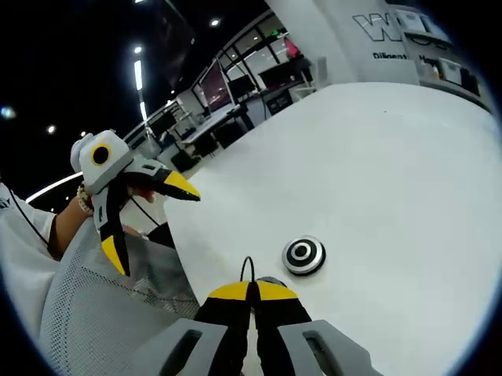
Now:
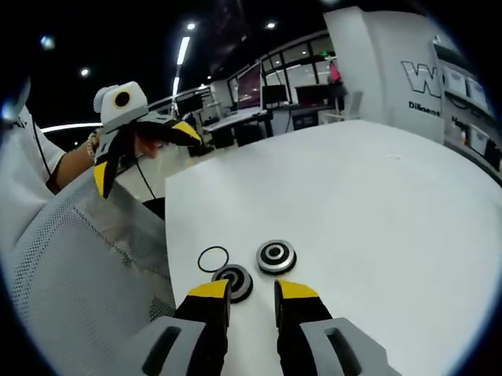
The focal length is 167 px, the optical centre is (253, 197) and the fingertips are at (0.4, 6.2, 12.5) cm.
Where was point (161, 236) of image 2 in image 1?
[177, 266]
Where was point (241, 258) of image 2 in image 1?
[268, 265]
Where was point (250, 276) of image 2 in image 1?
[282, 282]
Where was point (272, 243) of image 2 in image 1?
[296, 241]
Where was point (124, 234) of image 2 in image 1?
[139, 272]
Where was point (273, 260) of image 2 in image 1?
[301, 261]
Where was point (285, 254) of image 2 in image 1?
[313, 251]
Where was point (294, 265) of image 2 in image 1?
[324, 261]
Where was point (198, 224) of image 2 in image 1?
[210, 240]
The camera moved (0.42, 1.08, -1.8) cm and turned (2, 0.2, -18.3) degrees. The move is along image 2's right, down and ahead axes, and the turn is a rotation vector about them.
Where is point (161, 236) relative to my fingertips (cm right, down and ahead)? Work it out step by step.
Match in image 1: (177, 266)
Lens distortion: too large to triangulate
Estimated depth ≈ 27.7 cm
Right of the camera ≈ -17.6 cm
Down from the camera ≈ 7.5 cm
Offset = (right, down, depth) - fingertips = (-17.6, 7.5, 27.7) - (0.4, 6.2, 12.5) = (-18.0, 1.3, 15.2) cm
Would closing now pinch that exact spot? no
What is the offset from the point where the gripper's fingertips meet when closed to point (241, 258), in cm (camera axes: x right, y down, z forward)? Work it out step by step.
Match in image 1: (268, 265)
Lens distortion: too large to triangulate
Estimated depth ≈ 19.5 cm
Right of the camera ≈ -1.4 cm
Down from the camera ≈ 7.5 cm
Offset = (right, down, depth) - fingertips = (-1.4, 7.5, 19.5) - (0.4, 6.2, 12.5) = (-1.8, 1.3, 7.0) cm
Would closing now pinch that exact spot? no
